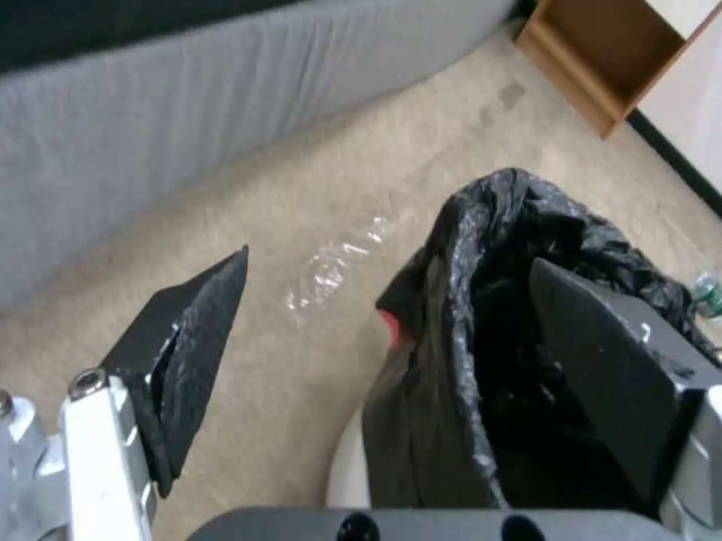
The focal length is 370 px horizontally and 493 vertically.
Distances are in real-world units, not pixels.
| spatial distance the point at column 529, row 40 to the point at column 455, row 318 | 1.34 m |
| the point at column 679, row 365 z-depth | 0.09 m |
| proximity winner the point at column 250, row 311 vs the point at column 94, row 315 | the point at column 94, row 315 |
